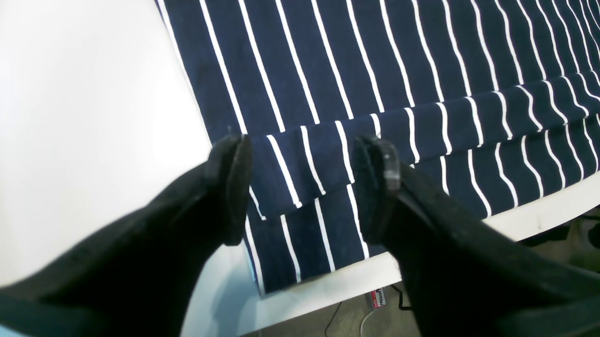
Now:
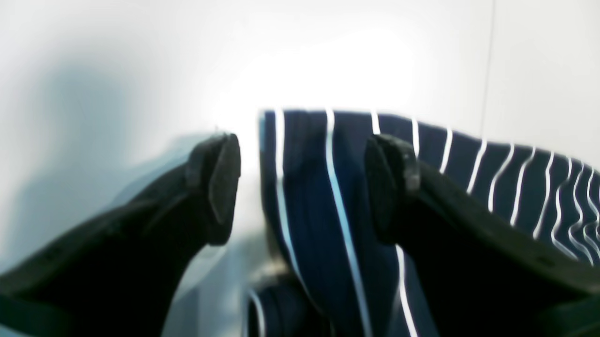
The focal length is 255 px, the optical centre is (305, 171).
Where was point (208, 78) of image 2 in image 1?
out of view
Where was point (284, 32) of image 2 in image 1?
out of view
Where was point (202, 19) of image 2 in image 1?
out of view
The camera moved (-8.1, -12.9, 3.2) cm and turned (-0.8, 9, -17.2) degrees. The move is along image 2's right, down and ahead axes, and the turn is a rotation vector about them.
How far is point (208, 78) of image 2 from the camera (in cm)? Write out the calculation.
Same point in image 1: out of view, so can't triangulate
Estimated depth ≈ 11.2 cm
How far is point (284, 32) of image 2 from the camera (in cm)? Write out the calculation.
Same point in image 1: out of view, so can't triangulate
Estimated depth ≈ 12.1 cm
